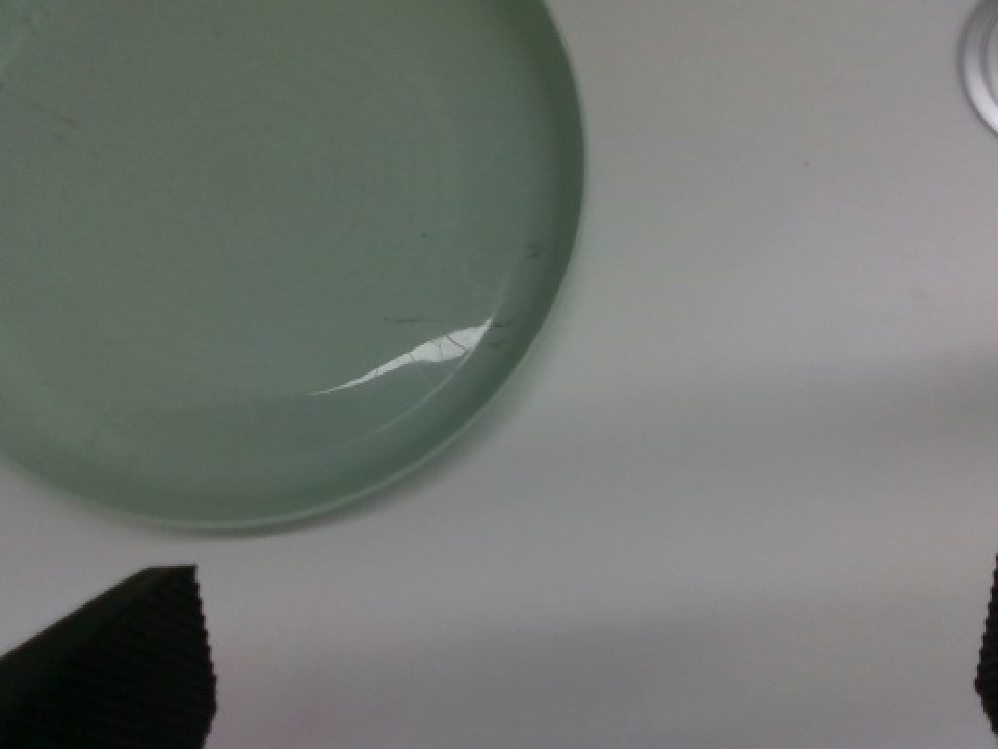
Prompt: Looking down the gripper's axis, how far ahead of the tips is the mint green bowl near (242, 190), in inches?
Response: 6.5 in.

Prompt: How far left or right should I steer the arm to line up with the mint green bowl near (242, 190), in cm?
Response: Left by 9.8 cm.

